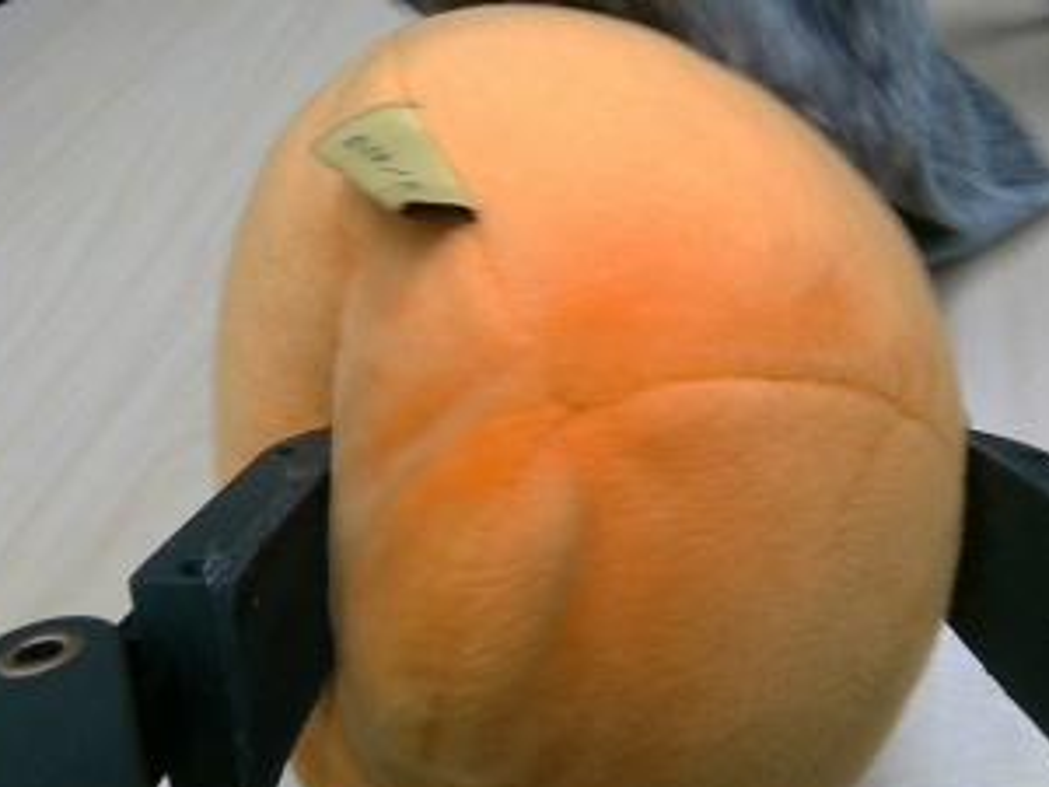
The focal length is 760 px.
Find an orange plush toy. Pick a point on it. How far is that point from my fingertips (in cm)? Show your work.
Where the fingertips would meet: pixel (649, 463), depth ≈ 11.2 cm
Orange plush toy: pixel (578, 288), depth ≈ 7.0 cm
Forward = object depth − fingertip depth = 7.0 − 11.2 = -4.2 cm
Right of the fingertips ≈ -1.1 cm
Down from the fingertips ≈ -1.9 cm
Distance = √(forward² + right² + down²) = √((-4.2)² + (-1.1)² + (-1.9)²) = 4.7 cm
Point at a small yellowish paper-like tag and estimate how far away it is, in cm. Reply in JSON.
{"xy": [382, 148], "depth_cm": 7.8}
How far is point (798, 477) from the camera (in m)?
0.072
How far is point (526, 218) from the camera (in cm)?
7.2
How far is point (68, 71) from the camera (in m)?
0.400
